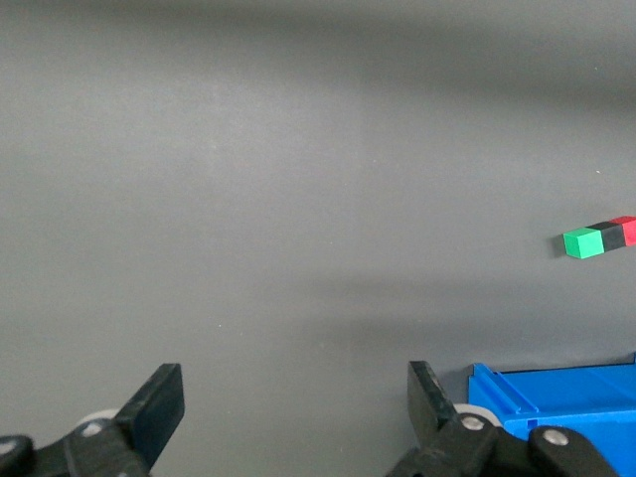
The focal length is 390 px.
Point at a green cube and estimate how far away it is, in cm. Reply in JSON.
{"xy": [583, 242], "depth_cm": 56.8}
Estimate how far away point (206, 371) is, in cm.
60.1
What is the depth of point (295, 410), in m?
0.617
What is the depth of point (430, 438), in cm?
11.7
